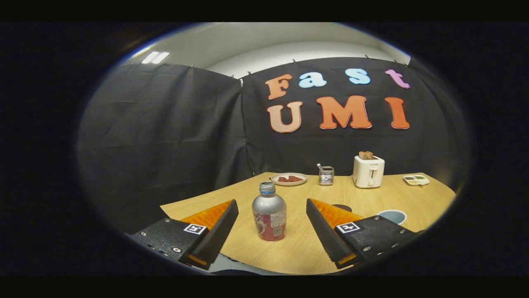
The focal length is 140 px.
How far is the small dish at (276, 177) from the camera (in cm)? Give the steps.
Physical span: about 23.0 cm
Opposite edges: (270, 179), (306, 179)
Apparent span = 306 - 270 = 36 px
Distance from the camera = focal length * physical span / apparent span = 140 * 23.0 / 36 = 89.4 cm
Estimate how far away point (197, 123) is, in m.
1.143
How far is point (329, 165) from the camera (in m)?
1.012
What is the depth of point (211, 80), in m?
1.188
